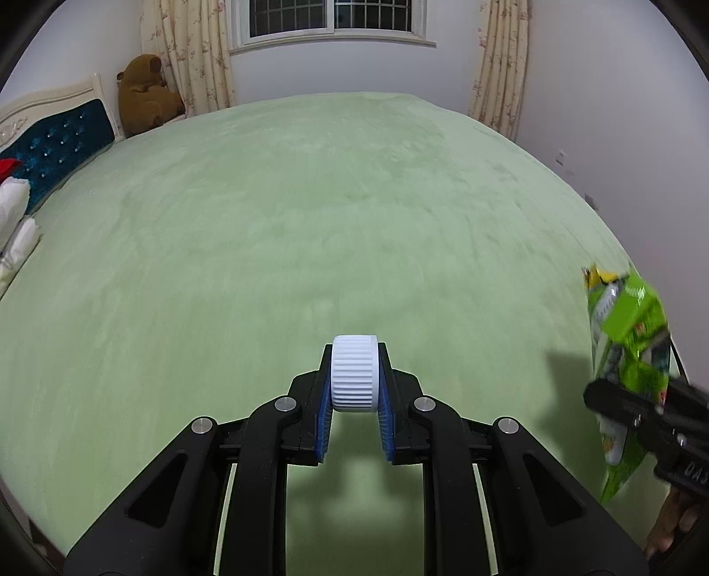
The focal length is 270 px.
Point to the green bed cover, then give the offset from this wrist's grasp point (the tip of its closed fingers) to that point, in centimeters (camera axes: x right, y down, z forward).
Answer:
(336, 231), offset (-2.2, -9.6, 17.0)

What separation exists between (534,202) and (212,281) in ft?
1.577

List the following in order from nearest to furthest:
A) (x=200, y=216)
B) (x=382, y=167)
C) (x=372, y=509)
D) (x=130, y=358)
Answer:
(x=372, y=509) → (x=130, y=358) → (x=200, y=216) → (x=382, y=167)

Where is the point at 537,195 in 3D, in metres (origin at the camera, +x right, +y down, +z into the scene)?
(0.326, -0.163, 0.396)

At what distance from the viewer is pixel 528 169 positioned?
49.2 cm

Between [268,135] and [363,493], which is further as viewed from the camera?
[268,135]

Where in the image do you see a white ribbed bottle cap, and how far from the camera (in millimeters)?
[355,379], 94 millimeters

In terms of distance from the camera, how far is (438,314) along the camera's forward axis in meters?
0.220

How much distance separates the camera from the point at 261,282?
0.814ft

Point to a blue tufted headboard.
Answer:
[58,146]

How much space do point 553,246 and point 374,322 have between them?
0.268 meters

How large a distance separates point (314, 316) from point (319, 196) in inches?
8.04

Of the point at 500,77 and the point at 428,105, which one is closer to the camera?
the point at 428,105

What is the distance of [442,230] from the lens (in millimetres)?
303

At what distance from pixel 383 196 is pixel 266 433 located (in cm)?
34.0

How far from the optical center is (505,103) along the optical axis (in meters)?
1.567

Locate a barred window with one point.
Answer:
(336,16)

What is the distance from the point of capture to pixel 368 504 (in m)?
0.122

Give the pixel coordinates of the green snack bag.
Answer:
(629, 354)

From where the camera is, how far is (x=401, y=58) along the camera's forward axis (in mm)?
1472

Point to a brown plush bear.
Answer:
(148,95)

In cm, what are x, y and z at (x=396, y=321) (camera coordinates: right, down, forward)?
(3.2, 2.8, 21.5)

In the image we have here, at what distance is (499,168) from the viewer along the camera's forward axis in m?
0.473
